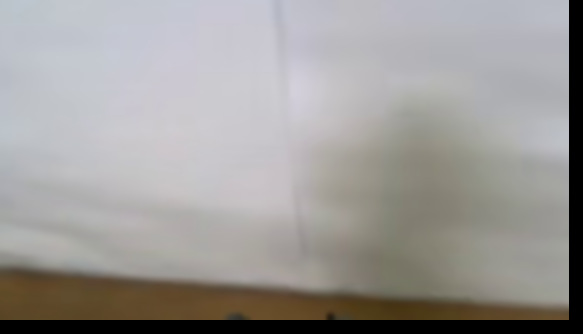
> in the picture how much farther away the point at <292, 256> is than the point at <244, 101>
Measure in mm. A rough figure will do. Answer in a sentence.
Seen from the camera, the point at <292, 256> lies further off than the point at <244, 101> by about 134 millimetres.
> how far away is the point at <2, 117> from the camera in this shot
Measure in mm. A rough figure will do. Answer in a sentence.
The distance between the camera and the point at <2, 117> comes out to 372 millimetres.
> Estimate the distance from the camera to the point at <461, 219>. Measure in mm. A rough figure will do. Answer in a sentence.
From the lens, the point at <461, 219> is about 384 millimetres away.
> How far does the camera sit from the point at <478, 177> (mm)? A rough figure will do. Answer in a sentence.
From the look of it, the point at <478, 177> is 347 millimetres from the camera.
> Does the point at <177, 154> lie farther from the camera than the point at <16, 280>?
no
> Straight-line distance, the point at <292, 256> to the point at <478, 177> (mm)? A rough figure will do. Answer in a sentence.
Taking depth into account, the point at <292, 256> and the point at <478, 177> are 194 millimetres apart.
